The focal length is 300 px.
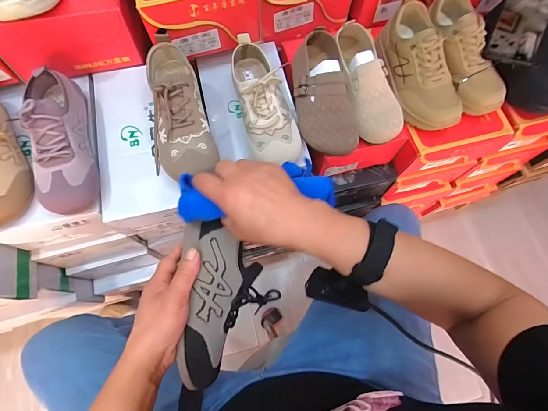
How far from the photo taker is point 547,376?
24.1cm

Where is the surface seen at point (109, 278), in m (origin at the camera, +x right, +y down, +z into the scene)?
(-0.379, 0.169, 0.703)

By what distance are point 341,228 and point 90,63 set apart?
499mm

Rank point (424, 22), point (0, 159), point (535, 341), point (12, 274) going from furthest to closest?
point (424, 22) → point (12, 274) → point (0, 159) → point (535, 341)

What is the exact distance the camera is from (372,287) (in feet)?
0.99

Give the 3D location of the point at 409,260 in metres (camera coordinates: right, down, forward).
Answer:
(0.129, 0.052, 0.289)

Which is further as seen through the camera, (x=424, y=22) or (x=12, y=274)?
(x=424, y=22)

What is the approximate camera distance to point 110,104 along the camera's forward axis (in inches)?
20.09

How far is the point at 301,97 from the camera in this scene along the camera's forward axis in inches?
20.52

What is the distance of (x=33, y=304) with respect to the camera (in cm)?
60.5

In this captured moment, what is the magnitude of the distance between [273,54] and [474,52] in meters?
0.36

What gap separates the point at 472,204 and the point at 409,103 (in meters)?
0.68

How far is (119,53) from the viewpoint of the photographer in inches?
19.86

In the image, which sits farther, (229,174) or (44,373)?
(44,373)

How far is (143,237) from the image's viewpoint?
0.63m

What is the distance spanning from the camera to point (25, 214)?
441 millimetres

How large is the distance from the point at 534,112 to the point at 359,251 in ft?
1.67

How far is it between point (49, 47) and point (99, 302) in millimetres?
536

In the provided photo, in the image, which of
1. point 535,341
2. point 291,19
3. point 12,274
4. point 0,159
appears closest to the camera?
point 535,341

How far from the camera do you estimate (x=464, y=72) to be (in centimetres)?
53.2

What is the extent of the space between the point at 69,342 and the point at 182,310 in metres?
0.31

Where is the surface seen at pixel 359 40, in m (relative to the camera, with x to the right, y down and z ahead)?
(0.162, -0.314, 0.578)

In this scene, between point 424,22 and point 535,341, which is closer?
point 535,341
